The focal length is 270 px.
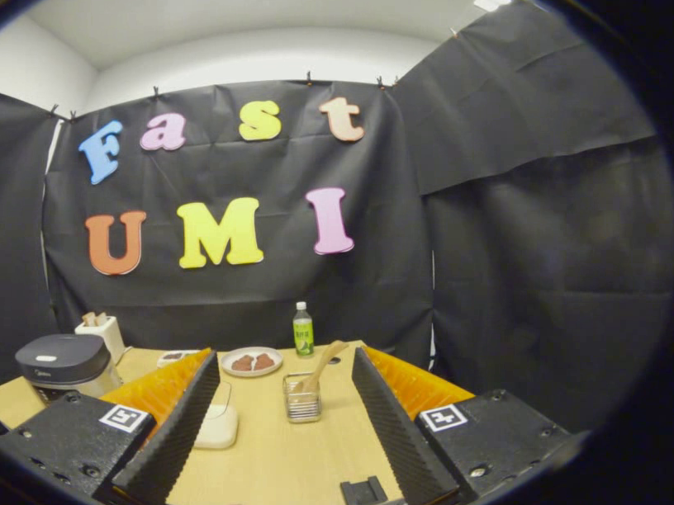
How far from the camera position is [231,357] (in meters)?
0.785

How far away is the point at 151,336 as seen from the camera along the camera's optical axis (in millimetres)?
865

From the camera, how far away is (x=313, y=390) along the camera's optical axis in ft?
1.615

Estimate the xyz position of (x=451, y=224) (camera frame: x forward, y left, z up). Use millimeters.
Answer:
(1055, -494, 132)

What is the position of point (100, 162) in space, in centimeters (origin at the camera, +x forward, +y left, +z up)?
(81.6, 109.4, 50.2)

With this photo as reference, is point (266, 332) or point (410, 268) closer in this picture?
point (266, 332)

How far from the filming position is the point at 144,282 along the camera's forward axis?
885 millimetres

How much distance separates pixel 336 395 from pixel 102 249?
3.695ft

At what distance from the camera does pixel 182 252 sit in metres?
0.961

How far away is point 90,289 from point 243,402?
2.954ft

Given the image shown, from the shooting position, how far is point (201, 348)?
94.1cm

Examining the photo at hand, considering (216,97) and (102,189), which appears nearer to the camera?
(102,189)

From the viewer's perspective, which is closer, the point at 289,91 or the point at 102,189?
the point at 102,189

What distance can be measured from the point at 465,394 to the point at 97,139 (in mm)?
1582

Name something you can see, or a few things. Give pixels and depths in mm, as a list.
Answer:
- white rice container (219,425): 384 mm
- holder (302,398): 477 mm

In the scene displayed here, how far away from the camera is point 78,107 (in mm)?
908

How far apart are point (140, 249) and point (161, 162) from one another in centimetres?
46.9

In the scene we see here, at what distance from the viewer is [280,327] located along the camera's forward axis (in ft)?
3.435
